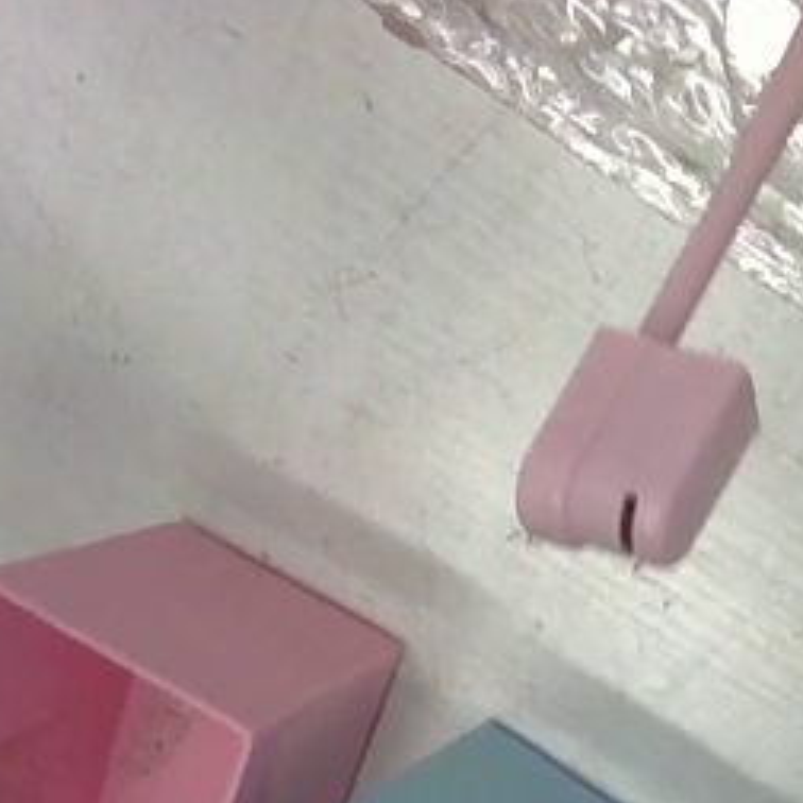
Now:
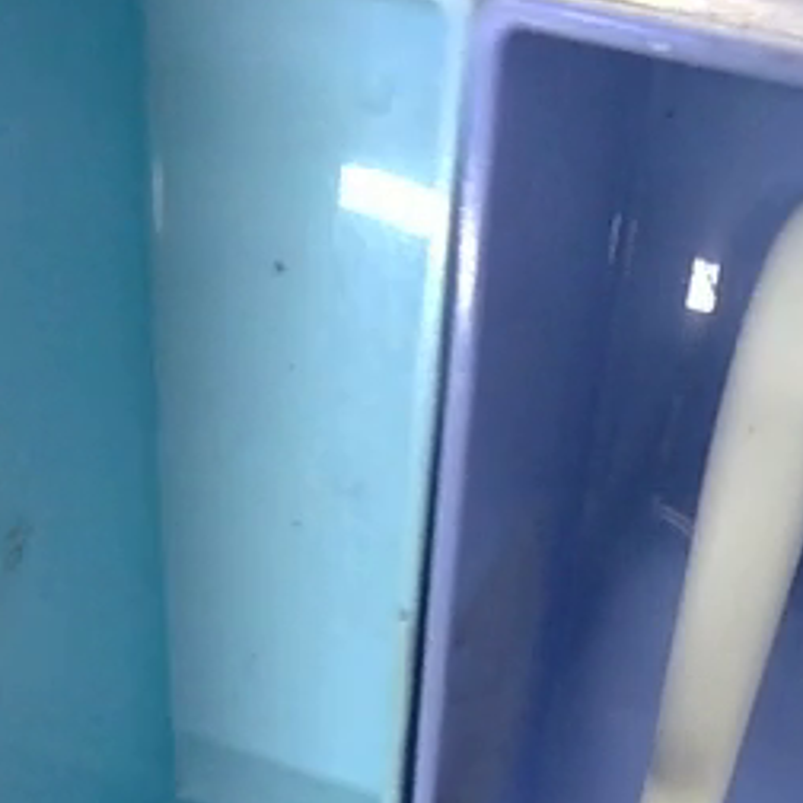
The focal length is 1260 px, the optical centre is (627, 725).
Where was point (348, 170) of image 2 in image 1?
out of view
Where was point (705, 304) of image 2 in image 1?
out of view
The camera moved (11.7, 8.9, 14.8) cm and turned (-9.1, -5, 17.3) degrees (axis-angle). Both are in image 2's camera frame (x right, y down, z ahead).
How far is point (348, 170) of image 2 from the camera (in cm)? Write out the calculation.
In image 1: out of view, so can't triangulate
Depth by eye: about 17.7 cm
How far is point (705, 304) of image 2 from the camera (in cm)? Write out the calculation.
In image 1: out of view, so can't triangulate
Depth by eye: about 17.6 cm
